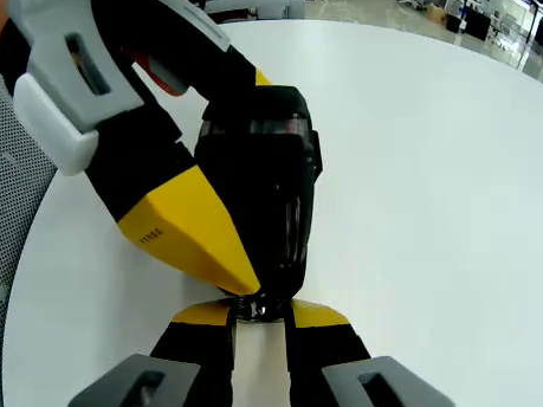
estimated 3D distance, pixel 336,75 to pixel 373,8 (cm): 412
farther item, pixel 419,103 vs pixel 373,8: pixel 373,8
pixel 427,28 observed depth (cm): 246
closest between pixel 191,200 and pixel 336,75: pixel 191,200
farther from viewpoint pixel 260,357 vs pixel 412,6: pixel 412,6
